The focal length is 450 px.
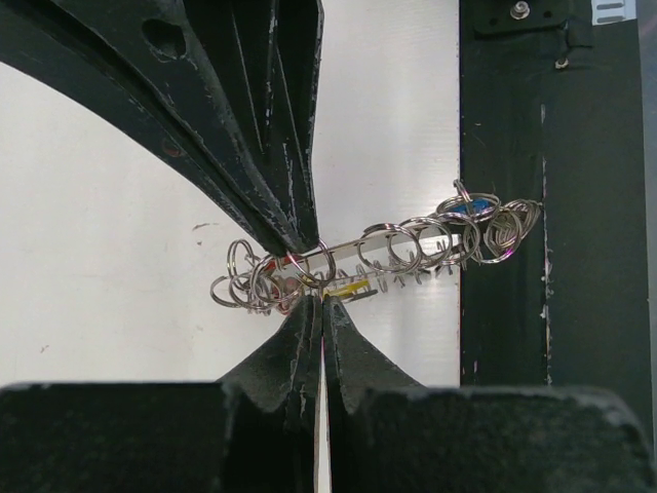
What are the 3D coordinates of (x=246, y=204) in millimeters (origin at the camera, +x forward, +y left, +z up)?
(132, 24, 12)

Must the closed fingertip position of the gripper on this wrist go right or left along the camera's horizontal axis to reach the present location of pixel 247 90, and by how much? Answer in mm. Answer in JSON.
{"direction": "left", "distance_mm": 21}

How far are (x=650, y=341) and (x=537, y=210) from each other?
11.9cm

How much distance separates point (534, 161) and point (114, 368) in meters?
0.422

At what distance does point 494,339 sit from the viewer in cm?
33.9

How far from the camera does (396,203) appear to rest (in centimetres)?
37.0

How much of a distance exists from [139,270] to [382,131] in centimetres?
26.7

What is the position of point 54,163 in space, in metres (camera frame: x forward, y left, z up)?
(0.476, 0.294, 0.089)

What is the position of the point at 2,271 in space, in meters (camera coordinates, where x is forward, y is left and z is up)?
(0.482, 0.357, -0.028)

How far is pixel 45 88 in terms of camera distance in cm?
48.8

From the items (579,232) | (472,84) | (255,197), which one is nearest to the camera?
(255,197)

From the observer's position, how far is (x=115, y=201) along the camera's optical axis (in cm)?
45.1

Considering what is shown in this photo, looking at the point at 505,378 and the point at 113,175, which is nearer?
the point at 505,378

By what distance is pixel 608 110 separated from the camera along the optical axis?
1.090ft

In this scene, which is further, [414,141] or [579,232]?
[414,141]

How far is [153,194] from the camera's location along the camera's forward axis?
0.439m

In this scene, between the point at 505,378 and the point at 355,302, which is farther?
the point at 355,302

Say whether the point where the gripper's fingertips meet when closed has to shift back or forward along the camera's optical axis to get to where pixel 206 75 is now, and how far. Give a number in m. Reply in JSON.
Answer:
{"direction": "back", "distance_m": 0.045}

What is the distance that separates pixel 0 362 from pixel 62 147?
24.0cm

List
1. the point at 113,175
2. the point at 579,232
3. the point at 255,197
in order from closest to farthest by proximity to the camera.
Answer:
the point at 255,197 → the point at 579,232 → the point at 113,175

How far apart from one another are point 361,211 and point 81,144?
1.025ft

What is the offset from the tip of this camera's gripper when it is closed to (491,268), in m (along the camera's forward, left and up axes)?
(0.196, -0.127, 0.003)

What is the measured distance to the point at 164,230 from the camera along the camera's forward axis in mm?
432

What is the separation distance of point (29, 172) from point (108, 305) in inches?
7.17

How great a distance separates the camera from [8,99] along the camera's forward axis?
503mm

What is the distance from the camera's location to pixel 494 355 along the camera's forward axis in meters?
0.337

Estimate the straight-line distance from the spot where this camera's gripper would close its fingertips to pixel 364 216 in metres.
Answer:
0.234
